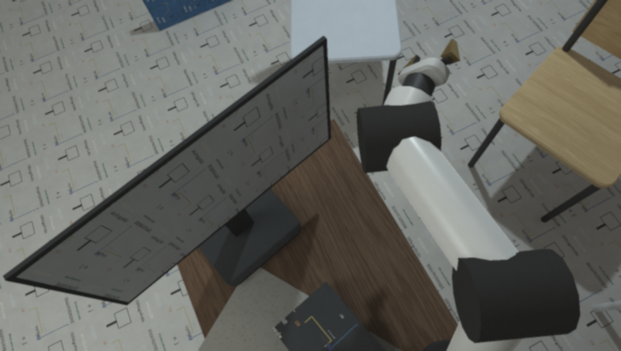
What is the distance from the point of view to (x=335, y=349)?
33.97 inches

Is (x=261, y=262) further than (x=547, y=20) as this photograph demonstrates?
No

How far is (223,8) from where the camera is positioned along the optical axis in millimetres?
2412

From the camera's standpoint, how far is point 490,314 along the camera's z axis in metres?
0.485

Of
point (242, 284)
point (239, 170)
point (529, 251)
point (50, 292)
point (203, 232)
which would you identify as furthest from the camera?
point (50, 292)

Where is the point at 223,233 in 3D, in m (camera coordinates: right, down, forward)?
(-0.206, 0.138, 1.021)

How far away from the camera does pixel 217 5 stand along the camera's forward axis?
7.892 ft

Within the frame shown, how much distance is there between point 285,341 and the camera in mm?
874

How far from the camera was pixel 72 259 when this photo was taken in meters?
0.600

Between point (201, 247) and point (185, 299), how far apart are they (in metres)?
0.928

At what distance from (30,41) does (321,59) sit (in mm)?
2421

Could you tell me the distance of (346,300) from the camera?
95.6cm

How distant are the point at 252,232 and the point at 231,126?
0.433 metres

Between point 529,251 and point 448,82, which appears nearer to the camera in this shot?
point 529,251

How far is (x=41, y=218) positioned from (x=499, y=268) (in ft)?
6.911

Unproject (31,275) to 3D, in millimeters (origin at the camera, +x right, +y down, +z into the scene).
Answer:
(-365, 131, 562)

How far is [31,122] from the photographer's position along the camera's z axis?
2.208 metres

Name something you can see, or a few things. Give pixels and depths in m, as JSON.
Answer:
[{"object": "monitor", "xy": [198, 196], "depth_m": 0.721}]
